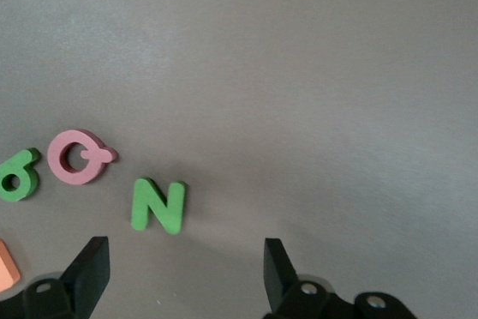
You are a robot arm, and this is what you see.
If someone accidentally deleted half the image and the pink letter at <98, 154> vanished, which half went, left or right?
left
Which side of the image centre has room free of the pink letter at <98, 154>, left or right?
right
